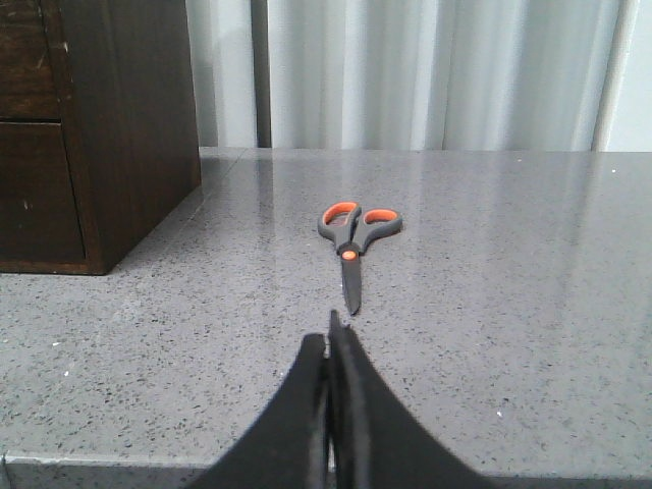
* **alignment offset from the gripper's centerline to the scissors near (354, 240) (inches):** 0.8 right; 3.4 down
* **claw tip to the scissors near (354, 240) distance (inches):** 12.4
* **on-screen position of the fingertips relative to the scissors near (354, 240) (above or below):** below
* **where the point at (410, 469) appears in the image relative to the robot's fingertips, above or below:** below
